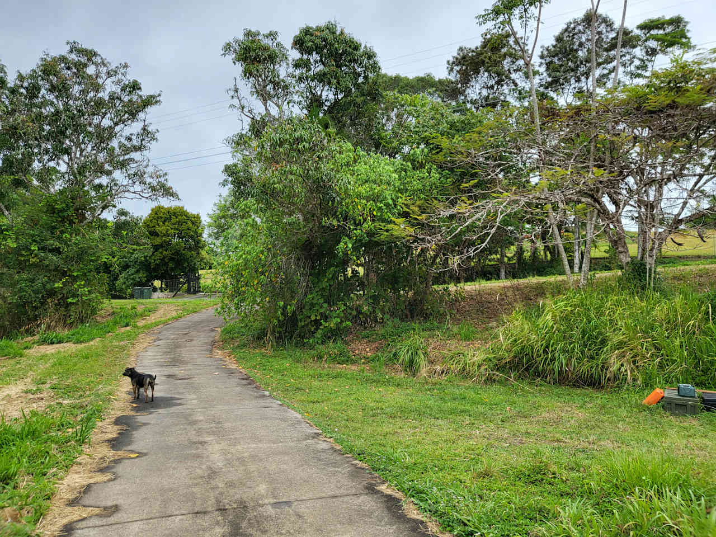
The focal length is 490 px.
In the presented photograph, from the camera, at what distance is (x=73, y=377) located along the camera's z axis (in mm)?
8977

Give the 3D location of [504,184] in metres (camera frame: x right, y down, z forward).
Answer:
(3.74, -2.13, 12.50)

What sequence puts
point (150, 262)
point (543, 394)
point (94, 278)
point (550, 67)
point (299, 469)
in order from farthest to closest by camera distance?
point (150, 262) → point (550, 67) → point (94, 278) → point (543, 394) → point (299, 469)

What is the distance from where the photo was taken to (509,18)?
14086mm

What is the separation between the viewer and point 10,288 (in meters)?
16.7

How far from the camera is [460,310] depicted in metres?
13.9

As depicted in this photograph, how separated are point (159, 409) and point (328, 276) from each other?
20.2 feet

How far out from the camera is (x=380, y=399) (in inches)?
301

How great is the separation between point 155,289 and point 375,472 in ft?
121

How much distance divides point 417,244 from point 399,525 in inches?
300

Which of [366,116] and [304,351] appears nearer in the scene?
[304,351]

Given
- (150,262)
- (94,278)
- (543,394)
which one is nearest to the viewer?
(543,394)

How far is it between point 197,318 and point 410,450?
17698 millimetres

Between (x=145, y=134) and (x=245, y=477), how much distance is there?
2775 cm

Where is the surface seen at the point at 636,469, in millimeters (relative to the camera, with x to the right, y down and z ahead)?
(1982, 1432, 3492)

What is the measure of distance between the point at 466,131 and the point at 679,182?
5.37 metres

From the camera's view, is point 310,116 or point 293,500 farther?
point 310,116

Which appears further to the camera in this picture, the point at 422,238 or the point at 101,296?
the point at 101,296

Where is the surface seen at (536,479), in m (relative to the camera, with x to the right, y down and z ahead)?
(1.41, 1.67, 3.89)

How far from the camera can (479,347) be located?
9836 millimetres

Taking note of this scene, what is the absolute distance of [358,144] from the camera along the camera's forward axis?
18.8 m

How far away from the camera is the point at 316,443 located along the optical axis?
17.2ft

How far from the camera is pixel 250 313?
1262 cm
